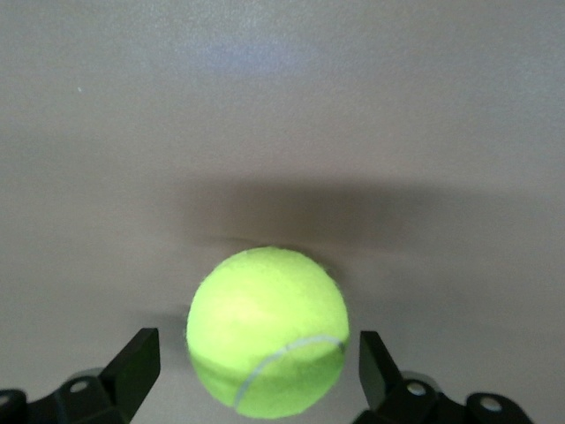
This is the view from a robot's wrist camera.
Of the two, the spot at pixel (326, 29) and the spot at pixel (227, 335), the farther is the spot at pixel (326, 29).
Relative to the camera, the spot at pixel (479, 27) sits at a depth of 138 mm.
Weighing the spot at pixel (134, 240) against the spot at pixel (149, 48) for camera distance, the nearer is the spot at pixel (149, 48).
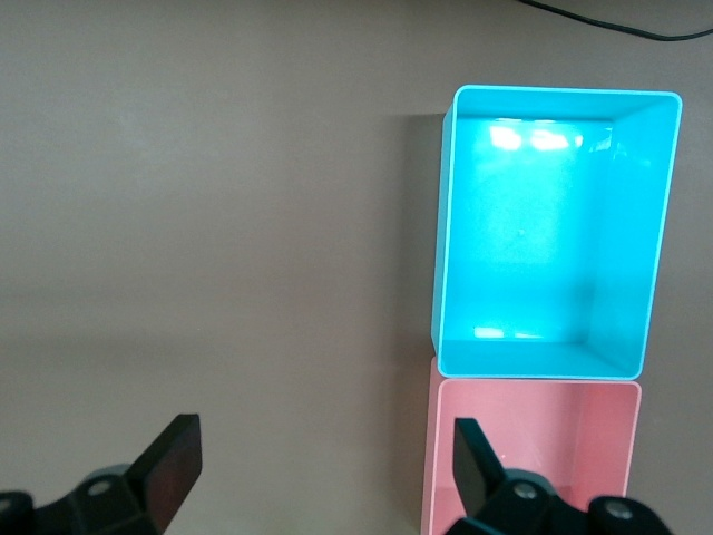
Relative to the camera, the spot at pixel (635, 297) sits at a depth of 505 mm.
